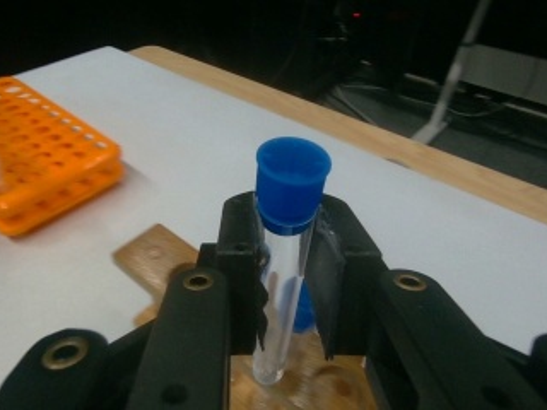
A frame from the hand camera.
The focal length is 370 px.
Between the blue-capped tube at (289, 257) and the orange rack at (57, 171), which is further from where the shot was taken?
The orange rack

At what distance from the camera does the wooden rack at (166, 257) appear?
0.205 metres

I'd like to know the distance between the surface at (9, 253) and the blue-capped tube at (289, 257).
0.317 metres

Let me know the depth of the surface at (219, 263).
0.075 metres

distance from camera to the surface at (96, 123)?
0.464 metres

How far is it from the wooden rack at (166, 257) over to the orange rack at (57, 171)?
0.180 metres

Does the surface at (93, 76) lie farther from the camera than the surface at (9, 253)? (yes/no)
Yes

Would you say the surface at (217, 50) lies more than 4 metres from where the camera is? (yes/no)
No

